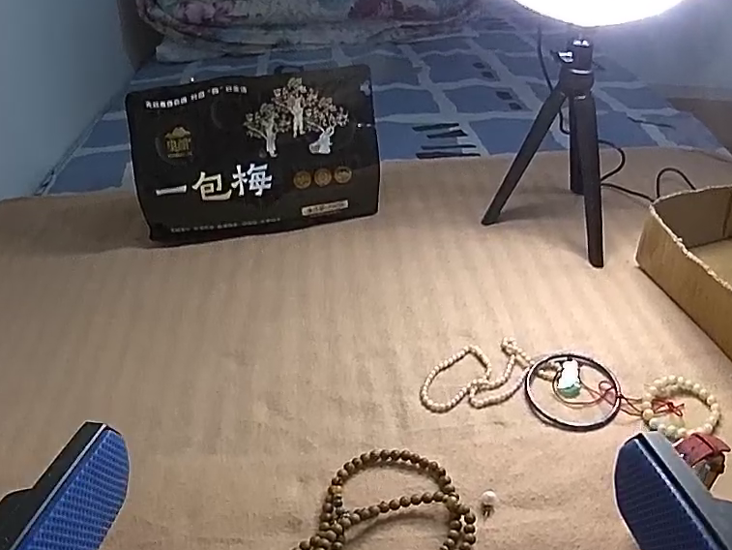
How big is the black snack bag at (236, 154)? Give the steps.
Physical size ≈ 23.3 cm
Edges: (133, 168), (376, 137)
Size in the image = sqrt((376 - 133)^2 + (168 - 137)^2) = 245 px
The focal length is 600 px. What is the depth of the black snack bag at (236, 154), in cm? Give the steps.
Distance = focal length * physical size / size in the image = 600 * 23.3 / 245 = 57.1 cm
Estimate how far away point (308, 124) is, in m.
0.551
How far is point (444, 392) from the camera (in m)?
0.406
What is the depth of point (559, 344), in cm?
43.7
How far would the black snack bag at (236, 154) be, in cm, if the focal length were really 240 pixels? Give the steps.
Distance = focal length * physical size / size in the image = 240 * 23.3 / 245 = 22.8 cm
